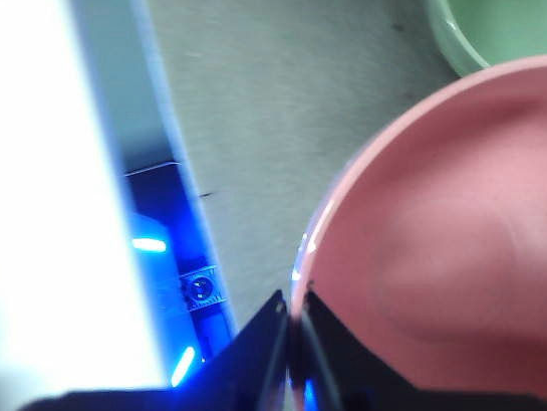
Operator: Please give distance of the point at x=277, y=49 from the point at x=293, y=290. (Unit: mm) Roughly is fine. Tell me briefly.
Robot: Close to 212 millimetres.
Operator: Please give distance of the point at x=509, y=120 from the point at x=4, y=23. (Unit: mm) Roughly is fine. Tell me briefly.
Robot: Close to 302 millimetres.
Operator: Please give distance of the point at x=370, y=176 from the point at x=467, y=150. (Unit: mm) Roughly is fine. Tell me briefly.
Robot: Close to 37 millimetres.
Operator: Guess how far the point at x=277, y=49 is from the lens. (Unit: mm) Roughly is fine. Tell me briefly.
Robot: 288 millimetres, roughly.
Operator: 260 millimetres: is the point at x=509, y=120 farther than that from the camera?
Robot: no
